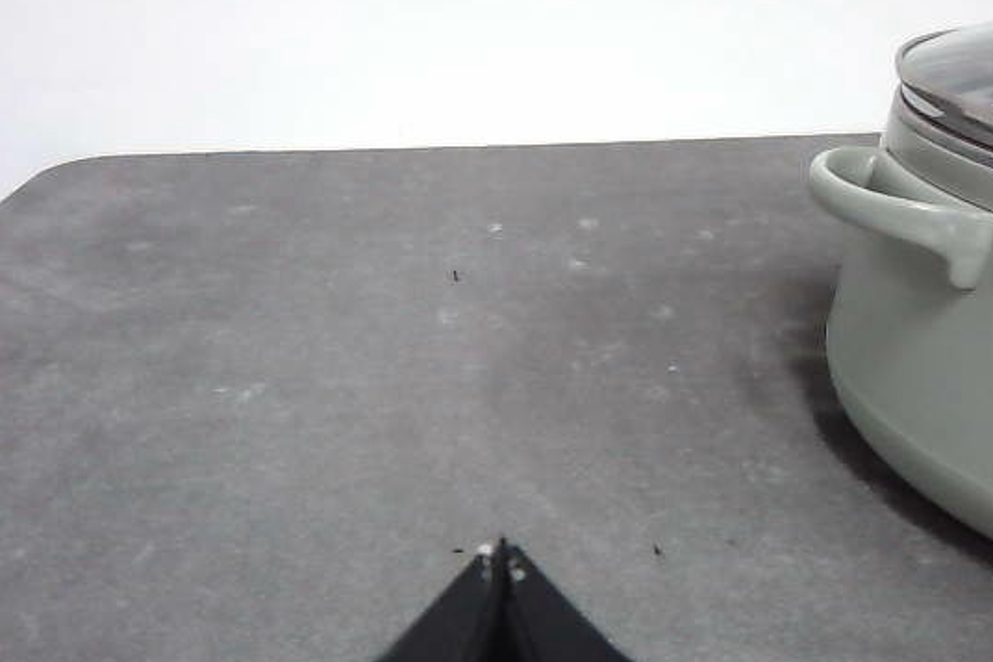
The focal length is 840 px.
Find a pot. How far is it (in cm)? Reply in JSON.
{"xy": [955, 321], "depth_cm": 27.5}
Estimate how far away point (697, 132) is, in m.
0.762
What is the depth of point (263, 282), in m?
0.505
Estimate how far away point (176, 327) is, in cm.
45.6
